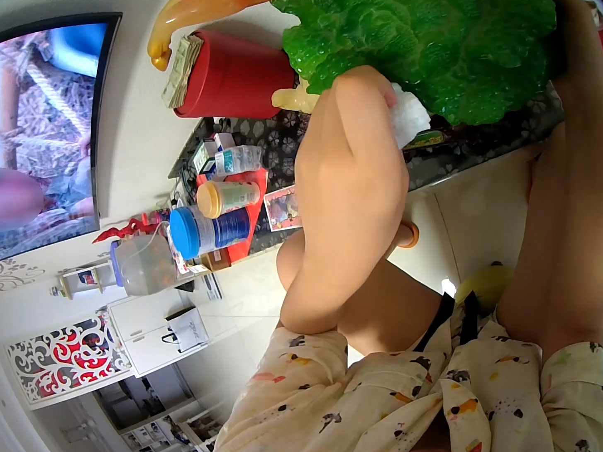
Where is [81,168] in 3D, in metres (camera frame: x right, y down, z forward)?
(-0.592, -0.164, 0.485)

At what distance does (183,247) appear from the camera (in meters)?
0.55

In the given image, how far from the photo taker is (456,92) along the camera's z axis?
12.4cm

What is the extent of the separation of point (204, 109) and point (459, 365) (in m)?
0.53

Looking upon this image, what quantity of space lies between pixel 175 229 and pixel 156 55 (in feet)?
1.65

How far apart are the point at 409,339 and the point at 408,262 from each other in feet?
1.28

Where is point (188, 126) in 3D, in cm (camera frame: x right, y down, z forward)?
(-34.2, -30.5, 68.0)

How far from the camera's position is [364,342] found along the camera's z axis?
1.292 ft

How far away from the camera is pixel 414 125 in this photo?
0.12 metres

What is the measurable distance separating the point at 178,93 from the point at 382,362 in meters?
0.53

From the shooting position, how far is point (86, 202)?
25.73 inches

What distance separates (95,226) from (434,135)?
1244mm

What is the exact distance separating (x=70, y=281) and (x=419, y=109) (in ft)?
8.85

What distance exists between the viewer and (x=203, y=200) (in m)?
0.51

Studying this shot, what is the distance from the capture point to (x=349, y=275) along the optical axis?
0.17 meters

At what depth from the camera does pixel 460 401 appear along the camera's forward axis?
0.516 ft

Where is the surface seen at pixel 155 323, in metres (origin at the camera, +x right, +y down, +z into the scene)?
(-1.361, 0.894, 1.971)

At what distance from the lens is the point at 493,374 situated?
7.28 inches
